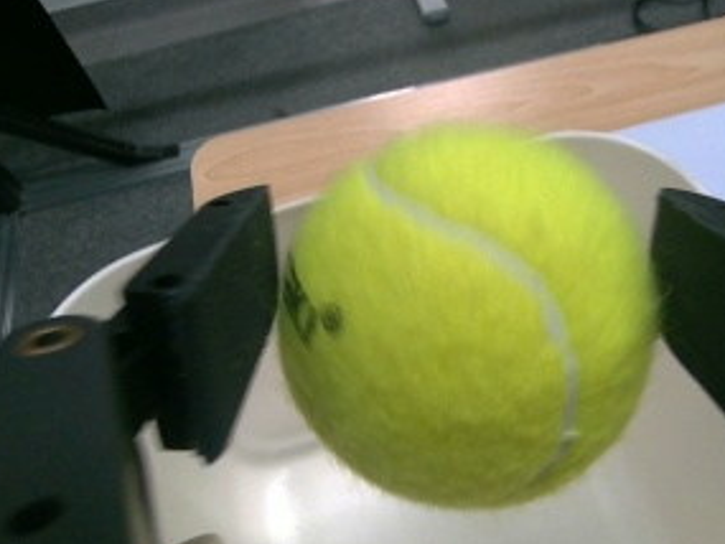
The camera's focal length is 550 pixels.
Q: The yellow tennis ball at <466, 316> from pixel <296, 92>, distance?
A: About 1380 millimetres.
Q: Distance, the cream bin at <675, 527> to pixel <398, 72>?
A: About 1307 millimetres.
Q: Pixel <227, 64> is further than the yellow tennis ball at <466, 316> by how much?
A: About 1372 millimetres.
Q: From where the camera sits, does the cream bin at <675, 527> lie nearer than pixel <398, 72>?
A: Yes.
